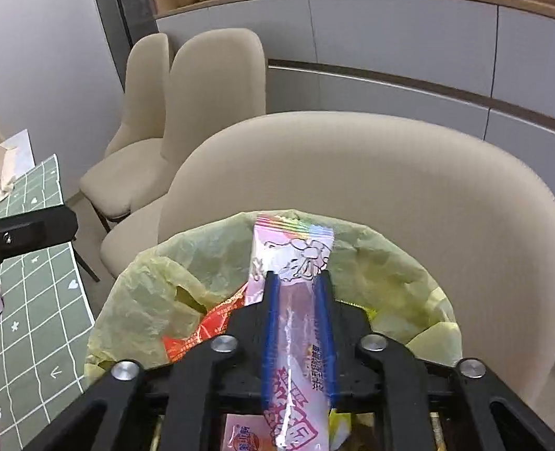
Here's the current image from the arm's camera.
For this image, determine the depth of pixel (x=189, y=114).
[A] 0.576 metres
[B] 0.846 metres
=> [B] 0.846 metres
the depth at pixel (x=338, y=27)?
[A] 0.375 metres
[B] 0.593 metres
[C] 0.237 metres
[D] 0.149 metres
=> [B] 0.593 metres
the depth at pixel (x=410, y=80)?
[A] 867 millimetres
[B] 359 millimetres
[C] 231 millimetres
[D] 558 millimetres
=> [D] 558 millimetres
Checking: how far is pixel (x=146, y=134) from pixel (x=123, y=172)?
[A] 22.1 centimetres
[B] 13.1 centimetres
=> [A] 22.1 centimetres
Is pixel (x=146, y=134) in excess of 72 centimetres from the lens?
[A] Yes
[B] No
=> [A] Yes
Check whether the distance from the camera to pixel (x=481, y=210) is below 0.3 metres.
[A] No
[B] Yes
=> [B] Yes
